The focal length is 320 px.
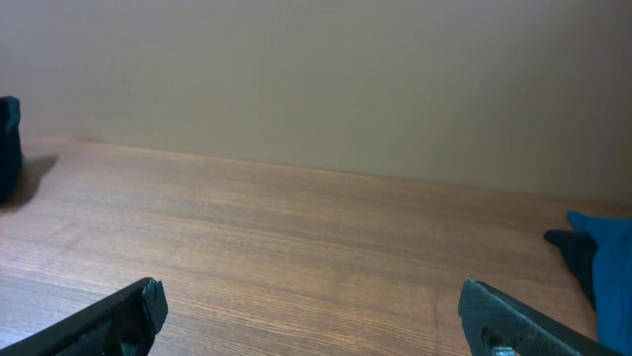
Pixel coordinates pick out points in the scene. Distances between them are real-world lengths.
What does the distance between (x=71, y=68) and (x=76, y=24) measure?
0.093 metres

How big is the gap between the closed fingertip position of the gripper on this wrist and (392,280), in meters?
0.301

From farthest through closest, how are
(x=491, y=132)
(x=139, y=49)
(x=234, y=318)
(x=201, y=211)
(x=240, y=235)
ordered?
(x=139, y=49)
(x=491, y=132)
(x=201, y=211)
(x=240, y=235)
(x=234, y=318)

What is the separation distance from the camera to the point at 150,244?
16.00 inches

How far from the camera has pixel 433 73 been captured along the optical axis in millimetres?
520

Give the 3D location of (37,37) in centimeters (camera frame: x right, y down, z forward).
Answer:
(-55.1, -27.9, 63.4)

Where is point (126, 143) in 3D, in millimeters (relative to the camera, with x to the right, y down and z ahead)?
(-412, -73, 705)

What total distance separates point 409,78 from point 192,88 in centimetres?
40.2

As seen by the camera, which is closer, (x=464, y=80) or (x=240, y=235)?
(x=240, y=235)

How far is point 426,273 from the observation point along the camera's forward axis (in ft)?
1.250

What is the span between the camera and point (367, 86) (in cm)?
55.0

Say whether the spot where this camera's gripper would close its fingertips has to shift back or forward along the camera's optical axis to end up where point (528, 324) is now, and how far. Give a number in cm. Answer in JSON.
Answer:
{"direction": "back", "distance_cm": 2.7}

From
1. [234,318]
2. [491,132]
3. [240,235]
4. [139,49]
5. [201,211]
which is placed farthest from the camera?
[139,49]

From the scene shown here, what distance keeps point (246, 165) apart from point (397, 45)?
1.148 ft

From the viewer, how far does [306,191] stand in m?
0.553

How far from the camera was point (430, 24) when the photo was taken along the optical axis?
0.491 meters

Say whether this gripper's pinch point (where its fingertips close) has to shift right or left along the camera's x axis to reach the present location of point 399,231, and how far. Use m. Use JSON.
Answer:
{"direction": "right", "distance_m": 0.123}

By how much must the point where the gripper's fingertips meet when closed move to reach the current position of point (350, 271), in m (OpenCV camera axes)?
(0.044, 0.077, 0.284)

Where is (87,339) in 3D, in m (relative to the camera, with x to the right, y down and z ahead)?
(-0.046, 0.033, 0.064)

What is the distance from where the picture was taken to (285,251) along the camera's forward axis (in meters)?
0.406

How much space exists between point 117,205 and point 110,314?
1.605 ft

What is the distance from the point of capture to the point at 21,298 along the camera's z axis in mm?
322

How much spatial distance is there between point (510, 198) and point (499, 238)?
0.149 metres

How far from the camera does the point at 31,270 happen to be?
35.6cm

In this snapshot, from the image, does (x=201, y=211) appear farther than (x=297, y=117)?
No

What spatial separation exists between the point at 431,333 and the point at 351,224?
0.623 feet

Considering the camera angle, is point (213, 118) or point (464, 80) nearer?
point (464, 80)
